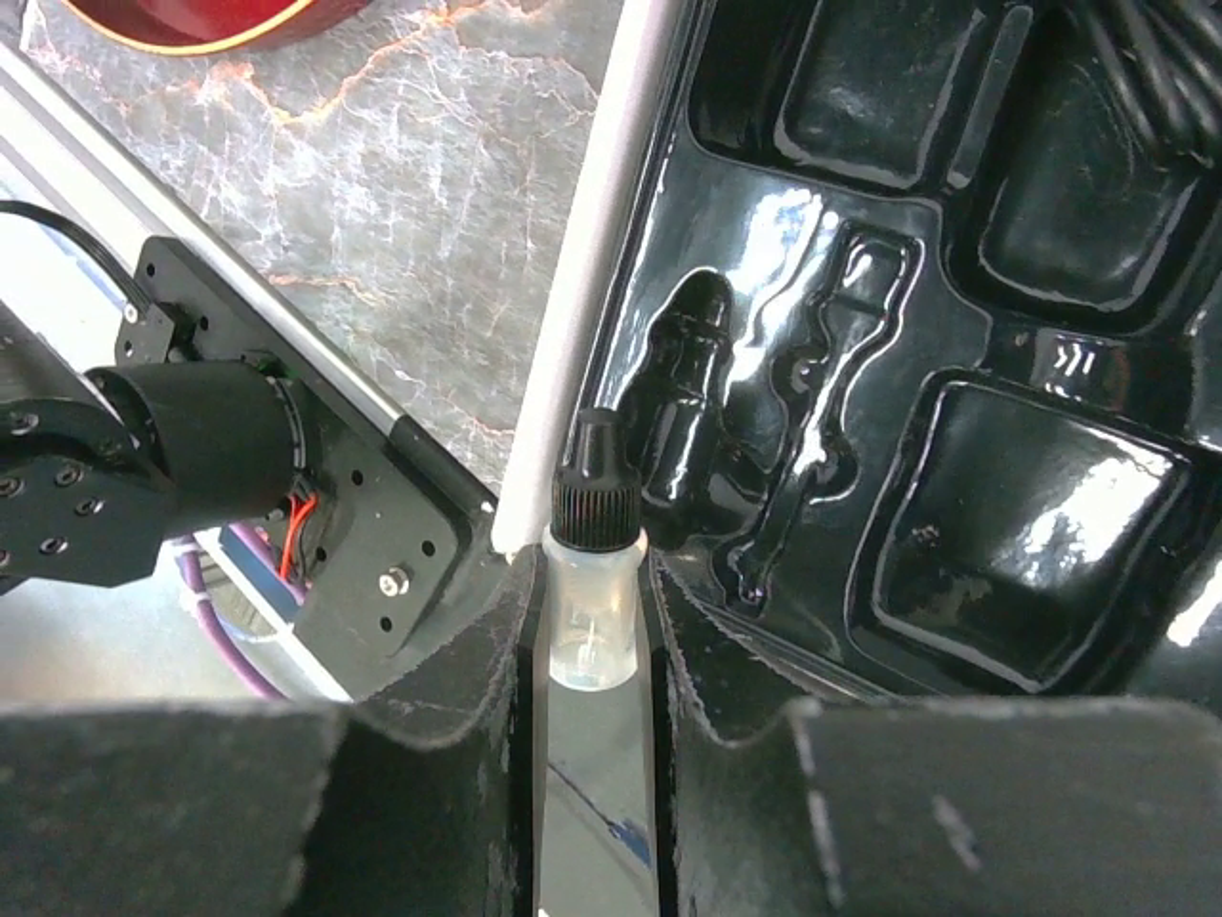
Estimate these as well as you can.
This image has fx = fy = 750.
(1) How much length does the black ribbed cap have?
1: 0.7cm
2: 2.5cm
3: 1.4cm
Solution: 2
